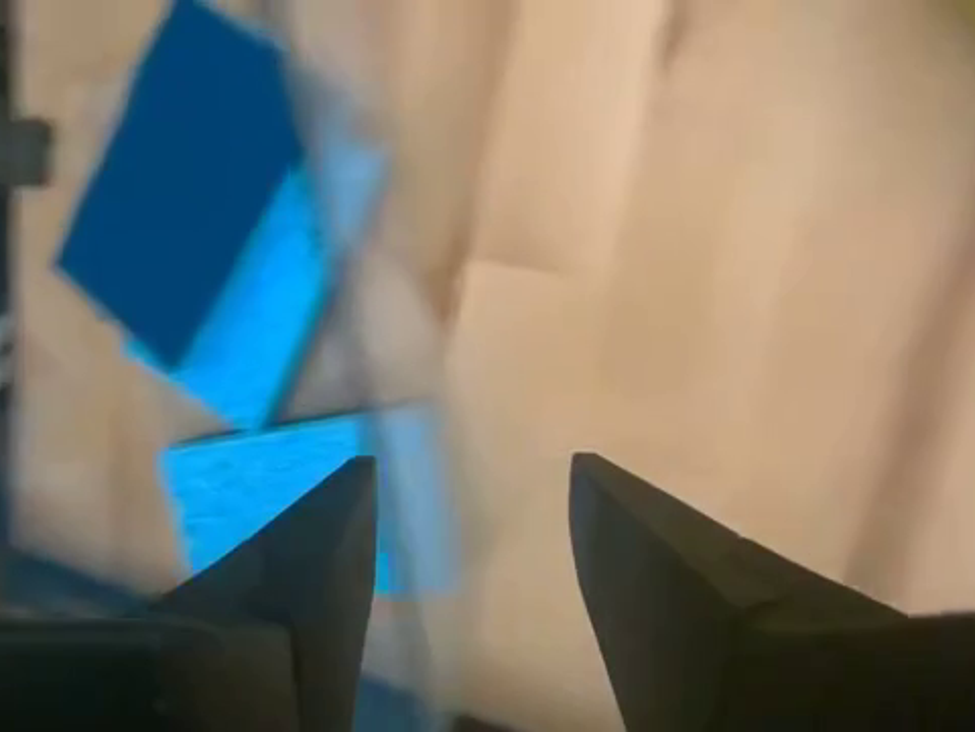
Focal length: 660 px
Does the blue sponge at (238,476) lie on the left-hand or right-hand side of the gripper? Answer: left
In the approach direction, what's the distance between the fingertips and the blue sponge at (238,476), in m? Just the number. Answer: 0.117
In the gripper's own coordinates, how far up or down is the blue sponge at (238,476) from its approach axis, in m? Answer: down: 0.066
